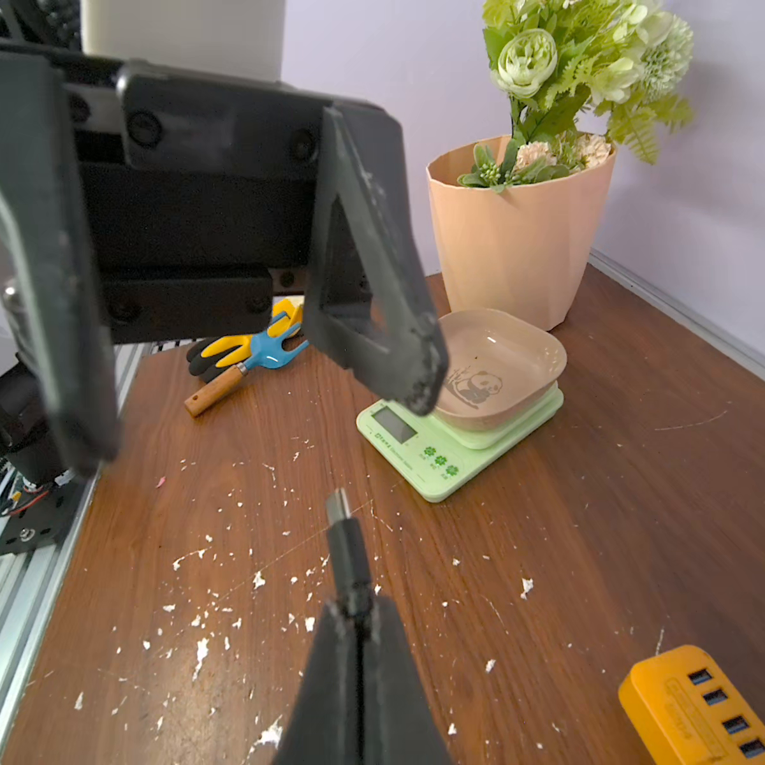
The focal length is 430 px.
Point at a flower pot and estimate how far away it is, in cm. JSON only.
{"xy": [512, 240], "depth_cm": 44.0}
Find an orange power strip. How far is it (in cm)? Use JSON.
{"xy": [695, 721], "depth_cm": 22.5}
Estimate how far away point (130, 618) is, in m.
0.365
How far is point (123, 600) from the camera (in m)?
0.378
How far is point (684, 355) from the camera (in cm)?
46.4
